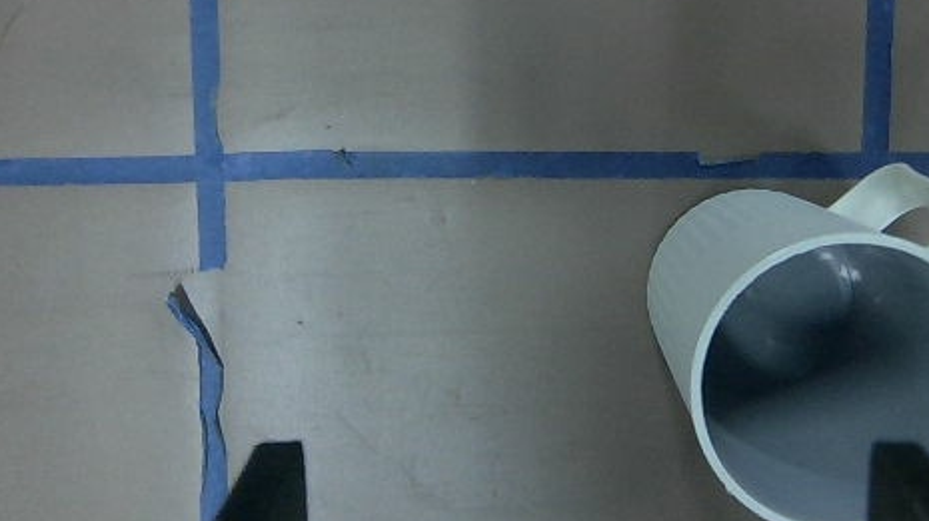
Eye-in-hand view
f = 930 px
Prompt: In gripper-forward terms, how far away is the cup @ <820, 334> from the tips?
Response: Close to 17.5 centimeters.

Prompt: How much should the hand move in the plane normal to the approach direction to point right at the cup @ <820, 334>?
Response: It's 10.0 centimeters to the right and 3.6 centimeters down in the gripper's frame.

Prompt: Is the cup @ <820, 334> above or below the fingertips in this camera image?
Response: In the camera image, the cup @ <820, 334> is above the fingertips.

